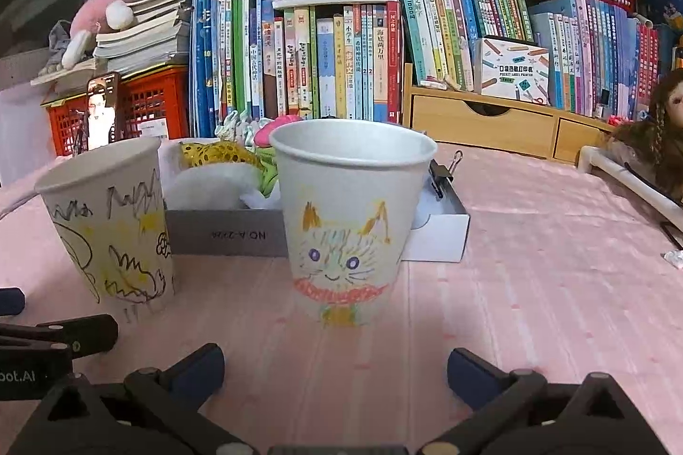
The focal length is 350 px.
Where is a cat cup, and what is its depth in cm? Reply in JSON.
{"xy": [350, 220], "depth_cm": 13.9}
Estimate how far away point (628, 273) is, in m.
0.211
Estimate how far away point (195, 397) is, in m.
0.105
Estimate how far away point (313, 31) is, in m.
0.476
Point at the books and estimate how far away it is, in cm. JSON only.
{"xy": [324, 59], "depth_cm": 51.5}
